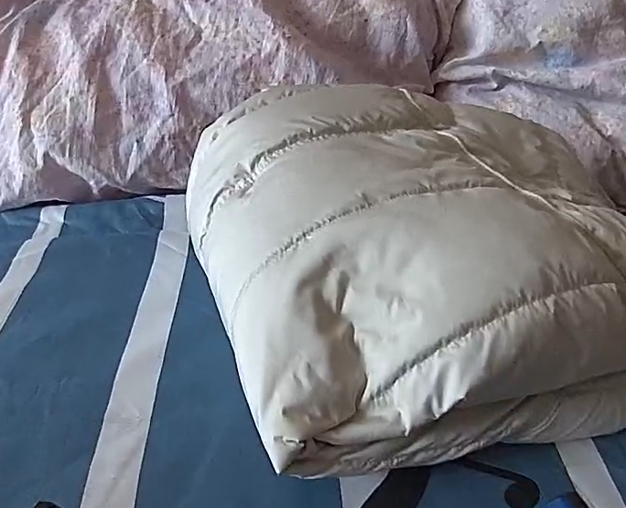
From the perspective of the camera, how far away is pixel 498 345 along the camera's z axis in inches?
9.55

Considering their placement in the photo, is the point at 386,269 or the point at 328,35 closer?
the point at 386,269

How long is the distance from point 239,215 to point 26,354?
0.177 metres

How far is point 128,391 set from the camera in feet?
1.058

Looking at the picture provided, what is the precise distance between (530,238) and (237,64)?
35.4 cm

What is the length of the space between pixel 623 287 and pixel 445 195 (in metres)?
0.113

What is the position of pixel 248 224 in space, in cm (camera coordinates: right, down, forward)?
(-3.7, -1.7, 32.3)

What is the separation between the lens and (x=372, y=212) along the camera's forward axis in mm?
298

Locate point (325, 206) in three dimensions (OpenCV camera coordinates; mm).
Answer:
(7, -26, 308)

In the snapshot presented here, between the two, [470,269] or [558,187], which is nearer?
[470,269]

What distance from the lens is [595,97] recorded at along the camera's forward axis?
0.561 m

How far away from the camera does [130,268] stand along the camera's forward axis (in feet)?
1.473

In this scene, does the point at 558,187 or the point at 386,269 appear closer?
the point at 386,269

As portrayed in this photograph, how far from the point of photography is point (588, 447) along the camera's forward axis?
0.297 m

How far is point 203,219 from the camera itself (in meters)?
0.373

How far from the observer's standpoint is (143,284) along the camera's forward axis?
428mm

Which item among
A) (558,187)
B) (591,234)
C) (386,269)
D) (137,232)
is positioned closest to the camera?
(386,269)

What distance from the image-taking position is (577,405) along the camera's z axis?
284mm

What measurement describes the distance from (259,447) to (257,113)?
0.775 ft

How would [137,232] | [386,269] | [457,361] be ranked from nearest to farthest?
[457,361] → [386,269] → [137,232]

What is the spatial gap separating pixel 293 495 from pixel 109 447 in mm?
106

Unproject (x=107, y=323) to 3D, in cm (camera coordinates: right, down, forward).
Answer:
(-14.6, 4.7, 38.1)

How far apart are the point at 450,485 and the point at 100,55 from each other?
504 mm
